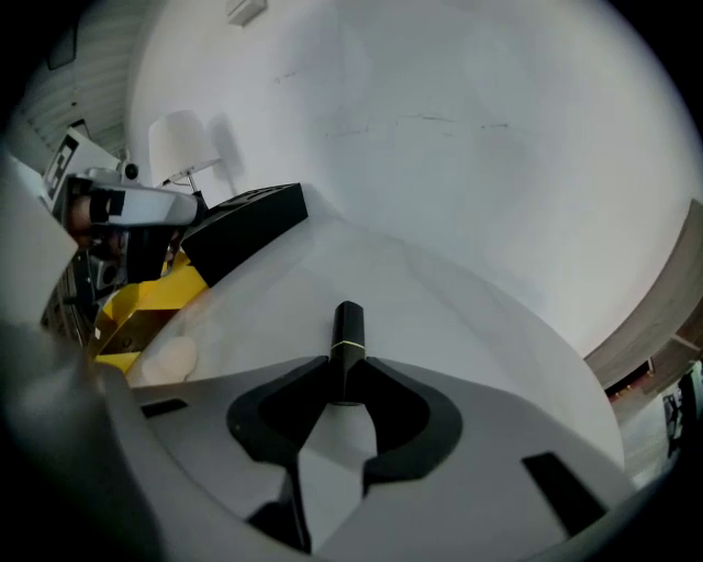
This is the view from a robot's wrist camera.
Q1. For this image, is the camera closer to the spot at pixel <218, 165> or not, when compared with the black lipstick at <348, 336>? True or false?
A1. False

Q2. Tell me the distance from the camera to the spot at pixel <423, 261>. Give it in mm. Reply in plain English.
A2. 215 mm from the camera.

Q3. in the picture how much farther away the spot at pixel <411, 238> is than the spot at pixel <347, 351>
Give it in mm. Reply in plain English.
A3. The spot at pixel <411, 238> is farther by 209 mm.

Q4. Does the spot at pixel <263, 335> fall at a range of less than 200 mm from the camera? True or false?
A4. True

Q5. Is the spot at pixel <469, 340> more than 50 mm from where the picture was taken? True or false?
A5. True

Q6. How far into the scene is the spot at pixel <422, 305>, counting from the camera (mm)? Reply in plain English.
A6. Depth: 161 mm.

